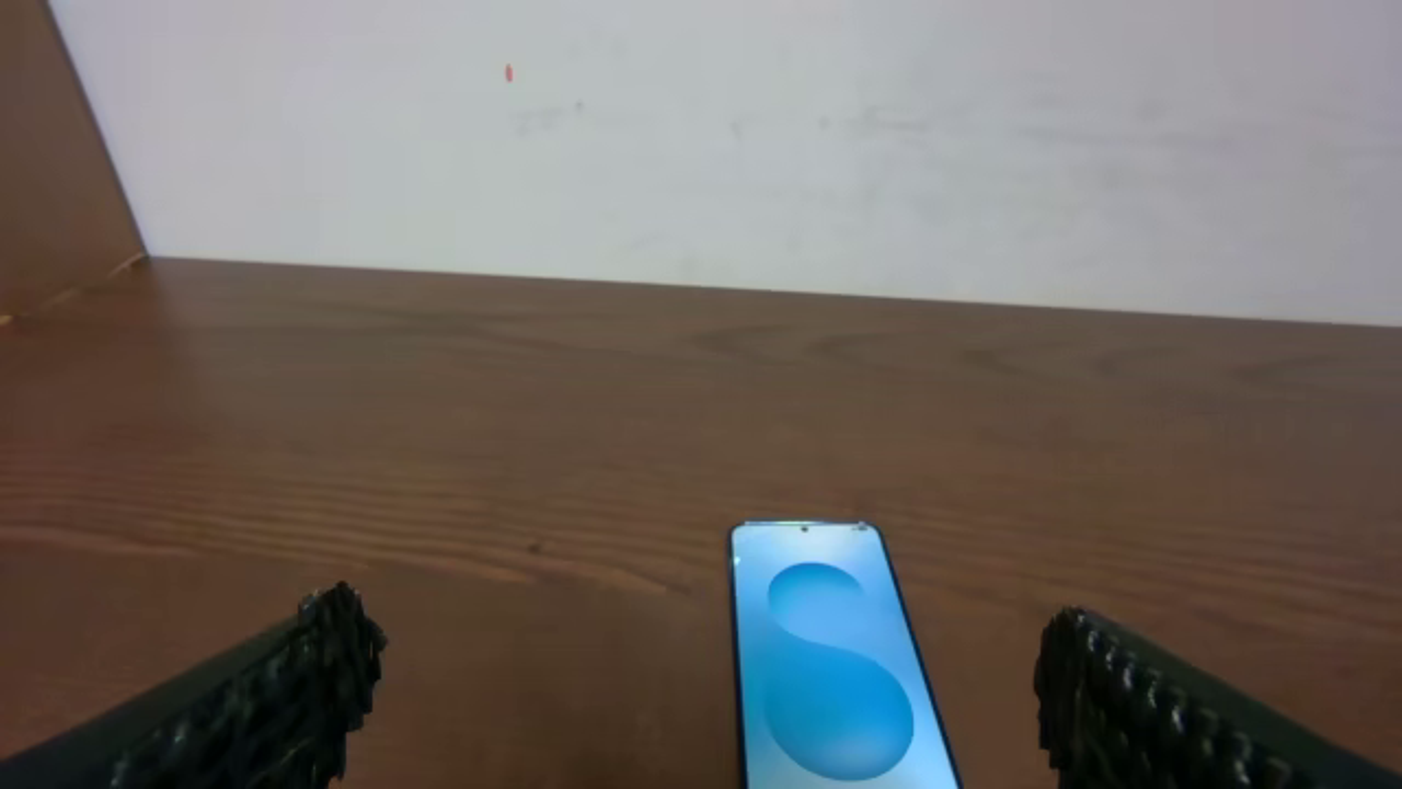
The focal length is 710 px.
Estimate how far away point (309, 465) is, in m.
0.391
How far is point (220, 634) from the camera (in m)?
0.293
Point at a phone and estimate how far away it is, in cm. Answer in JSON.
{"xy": [840, 713], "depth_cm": 26.2}
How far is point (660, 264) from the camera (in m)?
0.614
